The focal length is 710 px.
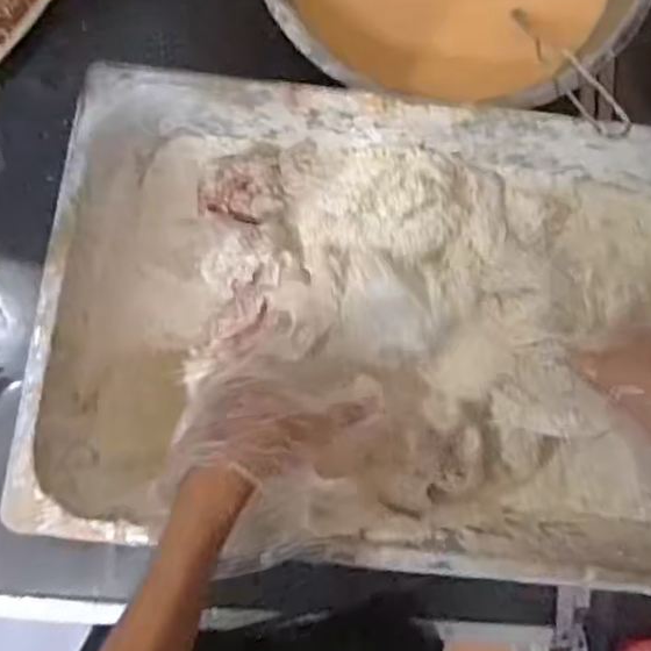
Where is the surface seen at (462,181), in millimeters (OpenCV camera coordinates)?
(119, -127, 595)

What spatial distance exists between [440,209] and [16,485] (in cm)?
35.6

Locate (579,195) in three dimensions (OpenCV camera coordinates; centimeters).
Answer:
(23.2, -12.1, 62.1)

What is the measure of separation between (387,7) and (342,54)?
0.059m

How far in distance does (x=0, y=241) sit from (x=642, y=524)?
59.3 centimetres

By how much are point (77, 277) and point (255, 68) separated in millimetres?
316

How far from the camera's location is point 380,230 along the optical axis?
563 millimetres

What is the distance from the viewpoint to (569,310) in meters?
0.570

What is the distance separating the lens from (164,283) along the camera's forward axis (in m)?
0.651

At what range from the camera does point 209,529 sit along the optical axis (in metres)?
0.436

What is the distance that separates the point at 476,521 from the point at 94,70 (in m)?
0.452

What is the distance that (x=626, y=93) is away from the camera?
25.86 inches

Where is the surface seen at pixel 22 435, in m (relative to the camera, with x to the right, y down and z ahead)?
(-0.200, 0.065, 0.526)

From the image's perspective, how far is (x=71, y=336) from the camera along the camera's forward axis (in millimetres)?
546

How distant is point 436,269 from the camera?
1.897 ft

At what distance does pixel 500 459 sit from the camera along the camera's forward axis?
603mm

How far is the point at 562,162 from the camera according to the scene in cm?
57.5

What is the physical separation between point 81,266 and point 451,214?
286 millimetres
